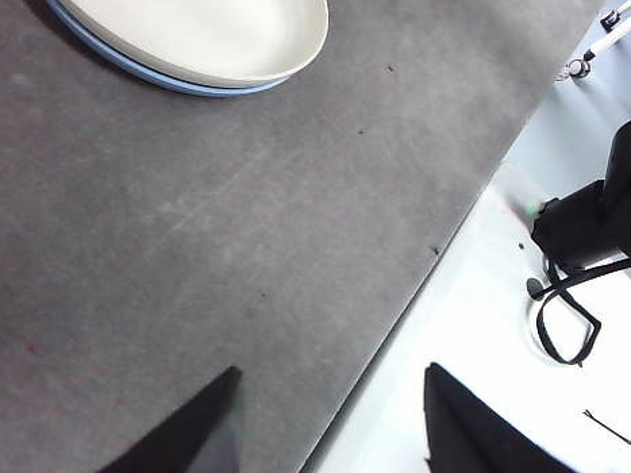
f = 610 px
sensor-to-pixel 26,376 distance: 29.0 centimetres.
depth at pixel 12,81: 34.0 centimetres.
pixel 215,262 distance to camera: 36.2 centimetres.
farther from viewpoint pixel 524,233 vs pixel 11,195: Pixel 524,233.
